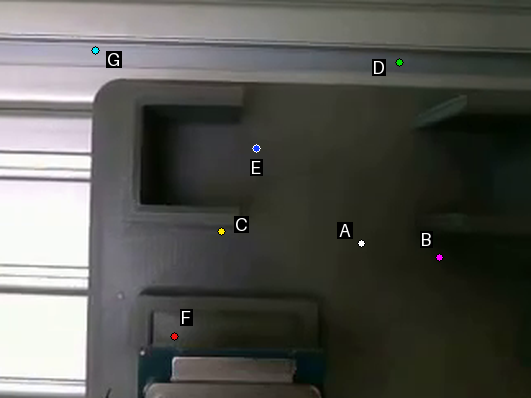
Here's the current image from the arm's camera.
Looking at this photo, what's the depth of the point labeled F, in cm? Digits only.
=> 20.4
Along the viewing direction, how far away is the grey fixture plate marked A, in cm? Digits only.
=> 22.2
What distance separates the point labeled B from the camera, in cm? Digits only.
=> 22.5
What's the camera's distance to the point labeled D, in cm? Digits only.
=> 23.3
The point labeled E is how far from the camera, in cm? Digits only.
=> 21.9
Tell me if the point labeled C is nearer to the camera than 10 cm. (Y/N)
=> N
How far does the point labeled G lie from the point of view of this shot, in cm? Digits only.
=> 22.1
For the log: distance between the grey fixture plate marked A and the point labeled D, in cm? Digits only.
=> 6.4
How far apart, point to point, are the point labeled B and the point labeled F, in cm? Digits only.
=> 9.3
